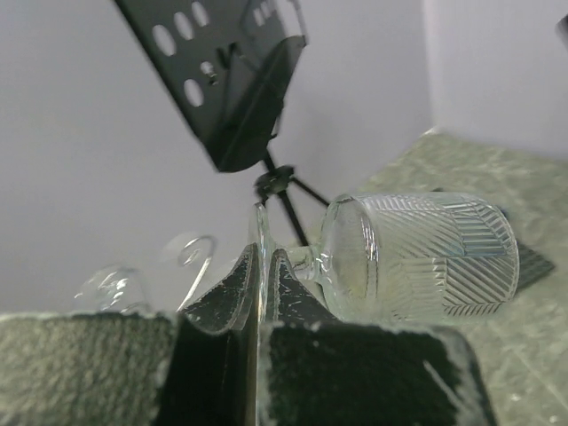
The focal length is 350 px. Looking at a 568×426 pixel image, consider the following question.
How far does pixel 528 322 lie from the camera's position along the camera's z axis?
53.3cm

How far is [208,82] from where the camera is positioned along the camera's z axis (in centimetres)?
30.8

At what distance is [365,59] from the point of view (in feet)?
2.617

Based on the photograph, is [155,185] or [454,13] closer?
[155,185]

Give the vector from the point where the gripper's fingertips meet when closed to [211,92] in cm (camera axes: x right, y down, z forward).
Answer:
(-5.8, -12.7, 16.1)

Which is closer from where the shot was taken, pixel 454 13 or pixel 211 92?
pixel 211 92

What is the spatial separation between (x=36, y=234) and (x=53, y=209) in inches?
1.98

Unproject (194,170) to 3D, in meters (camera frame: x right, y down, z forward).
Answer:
(-0.170, -0.086, 0.670)

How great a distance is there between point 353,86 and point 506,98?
0.357 m

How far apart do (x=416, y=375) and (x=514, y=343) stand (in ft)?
2.028

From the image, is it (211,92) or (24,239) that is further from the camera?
(24,239)

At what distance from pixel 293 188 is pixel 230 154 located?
51.1 centimetres

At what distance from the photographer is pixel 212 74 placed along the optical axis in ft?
1.044

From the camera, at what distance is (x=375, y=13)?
767 mm

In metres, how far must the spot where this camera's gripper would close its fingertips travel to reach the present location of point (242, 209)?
0.616

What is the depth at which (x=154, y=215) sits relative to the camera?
2.159 ft

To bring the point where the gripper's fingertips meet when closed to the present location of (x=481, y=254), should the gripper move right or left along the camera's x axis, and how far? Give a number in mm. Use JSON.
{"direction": "right", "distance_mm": 88}

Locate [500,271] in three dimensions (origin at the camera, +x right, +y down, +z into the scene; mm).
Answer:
(89, 23, 141)

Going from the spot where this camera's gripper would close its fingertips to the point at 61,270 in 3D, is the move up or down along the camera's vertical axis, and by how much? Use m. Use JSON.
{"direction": "down", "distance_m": 0.079}

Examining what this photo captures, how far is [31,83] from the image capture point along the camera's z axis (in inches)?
19.26

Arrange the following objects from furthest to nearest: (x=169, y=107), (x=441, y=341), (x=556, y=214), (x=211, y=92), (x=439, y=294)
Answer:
(x=556, y=214) → (x=169, y=107) → (x=211, y=92) → (x=439, y=294) → (x=441, y=341)

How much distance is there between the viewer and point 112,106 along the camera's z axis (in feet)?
1.826

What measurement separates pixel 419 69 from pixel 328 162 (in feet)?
1.157

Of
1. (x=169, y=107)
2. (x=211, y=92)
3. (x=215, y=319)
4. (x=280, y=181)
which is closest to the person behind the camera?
(x=215, y=319)

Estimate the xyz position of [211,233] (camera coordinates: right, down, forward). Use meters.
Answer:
(-0.151, 0.040, 0.741)

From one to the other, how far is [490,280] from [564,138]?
2.726ft

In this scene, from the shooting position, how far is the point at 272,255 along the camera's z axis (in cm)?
13.5
